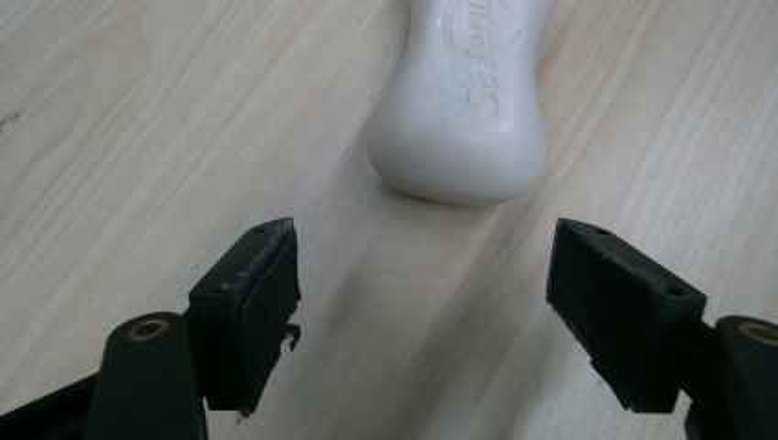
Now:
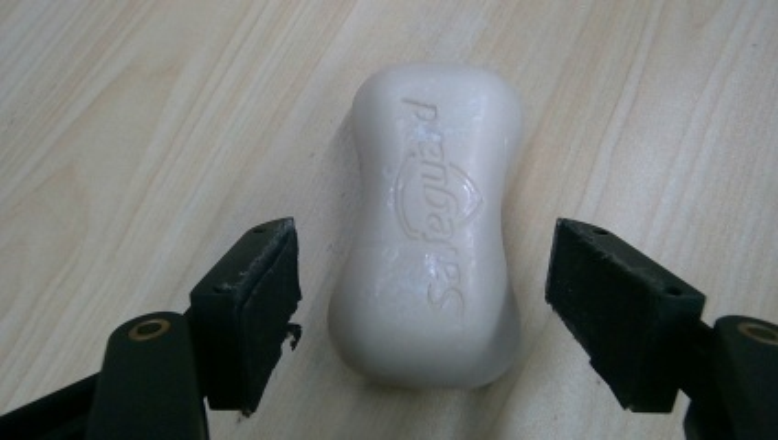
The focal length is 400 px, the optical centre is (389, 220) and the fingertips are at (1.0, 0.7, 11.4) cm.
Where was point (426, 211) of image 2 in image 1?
[470, 32]
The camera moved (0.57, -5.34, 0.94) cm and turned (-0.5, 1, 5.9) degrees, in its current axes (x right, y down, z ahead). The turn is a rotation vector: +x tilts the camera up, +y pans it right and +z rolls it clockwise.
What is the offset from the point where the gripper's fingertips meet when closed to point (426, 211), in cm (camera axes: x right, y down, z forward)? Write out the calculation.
Same point in image 1: (470, 32)
Lens distortion: small
Corrected for the turn = (470, 32) rotated by (0.5, -1, -5.9) degrees = (443, 21)
Parallax in y = 21 − 211 = -190 px
Pixels from centre = 21 − 220 = -199 px
Depth = (focal length × move down − pixels from centre × move ahead) ÷ parallax = (400 × (-5.34) − (-199) × 0.94) ÷ (-190) = (-2136 − (-187.06)) ÷ (-190) = -1948.94 ÷ (-190) = 10.3 cm
Right of the camera = (x − centre x) × depth ÷ focal length = (426 − 389) × 10.3 ÷ 400 = 1.0 cm
Down from the camera = (y − centre y) × depth ÷ focal length = (211 − 220) × 10.3 ÷ 400 = -0.2 cm
Offset = (right, down, depth) − fingertips = (1.0, -0.2, 10.3) − (1.0, 0.7, 11.4) = (0.0, -0.9, -1.1) cm
Is that point where the fingertips would close? maybe
